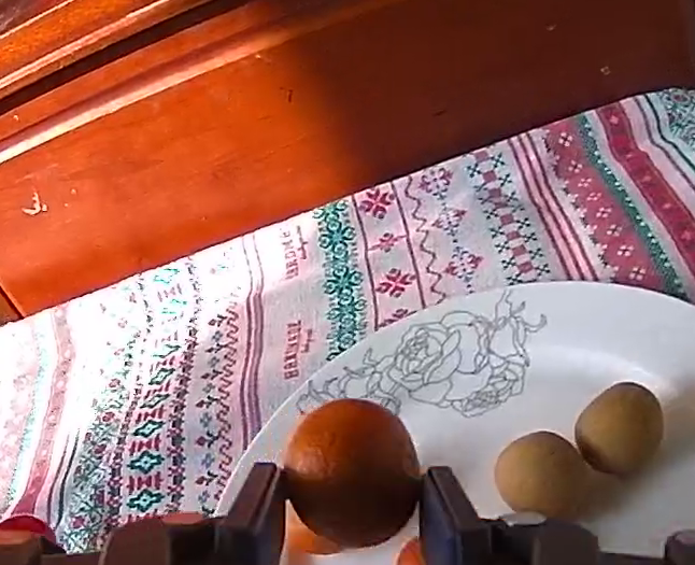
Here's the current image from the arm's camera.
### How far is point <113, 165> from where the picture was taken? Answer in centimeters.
Maybe 41.7 cm.

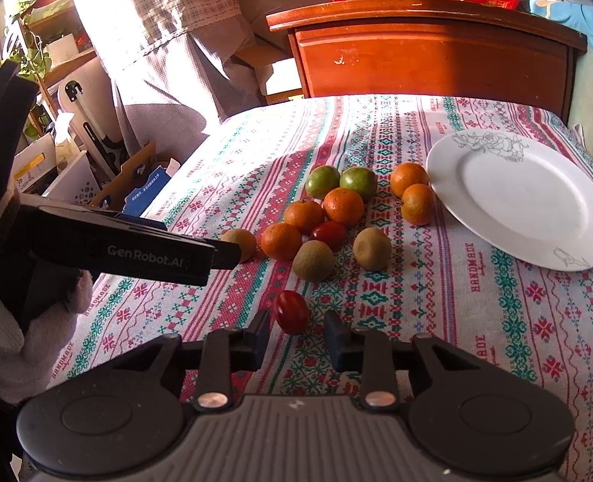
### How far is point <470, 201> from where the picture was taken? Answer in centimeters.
Maybe 20.2 cm.

